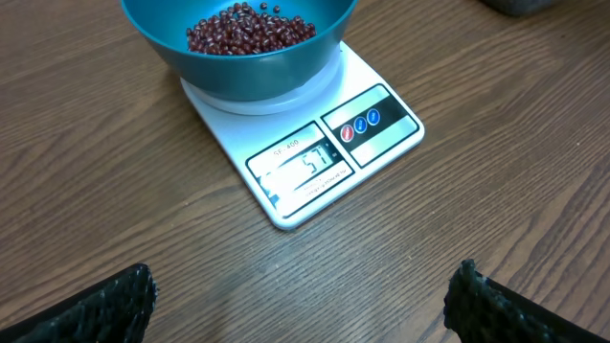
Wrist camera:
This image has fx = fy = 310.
Q: What's the range from the camera to point column 139, row 188? Round it.
A: about 25 centimeters
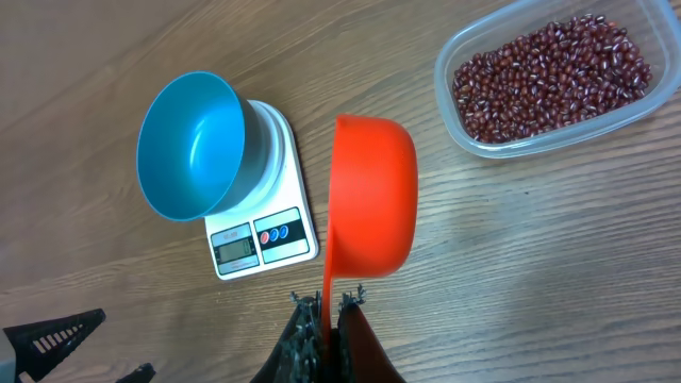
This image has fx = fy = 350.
Q: What's the range from the camera to the orange scoop near column 372, row 197? Round it.
A: about 9 centimeters
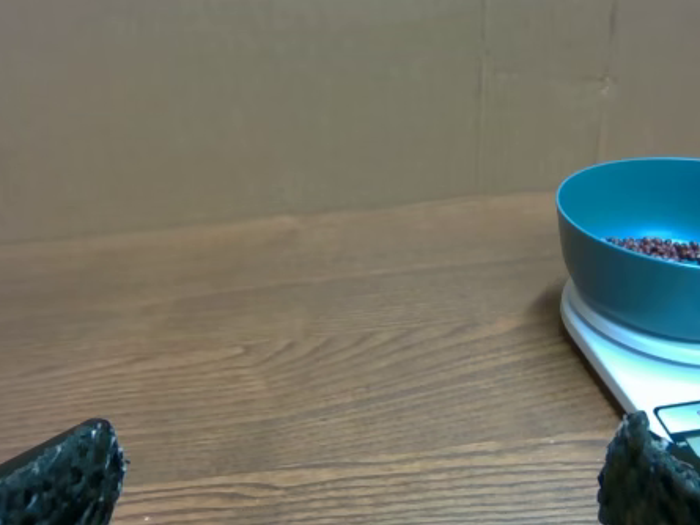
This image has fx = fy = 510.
Q: What's the range from the camera to point column 139, row 321? Round it.
A: about 45 centimeters
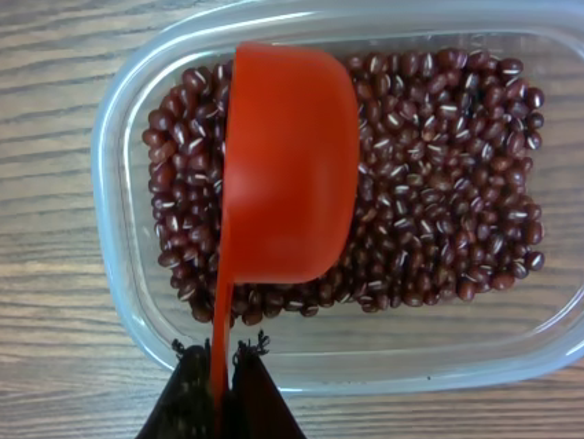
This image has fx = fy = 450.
Q: What's the range from the camera to the beans near column 443, row 209? Round it.
A: about 17 centimeters
